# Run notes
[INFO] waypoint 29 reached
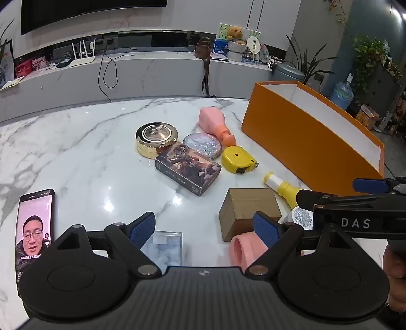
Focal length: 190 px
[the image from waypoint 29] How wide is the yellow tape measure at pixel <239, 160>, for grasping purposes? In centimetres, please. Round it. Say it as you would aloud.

five centimetres

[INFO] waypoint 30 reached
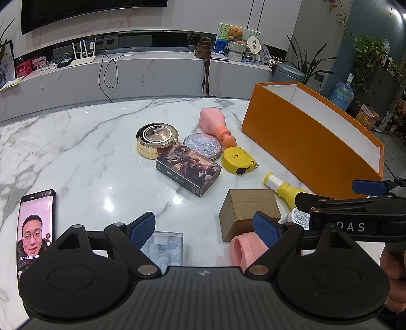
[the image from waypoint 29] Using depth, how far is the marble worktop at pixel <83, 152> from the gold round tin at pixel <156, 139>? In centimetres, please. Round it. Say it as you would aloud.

fourteen centimetres

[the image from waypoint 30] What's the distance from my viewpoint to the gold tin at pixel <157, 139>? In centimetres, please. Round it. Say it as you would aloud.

thirty centimetres

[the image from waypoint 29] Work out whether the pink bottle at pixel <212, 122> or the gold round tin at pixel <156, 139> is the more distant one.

the pink bottle

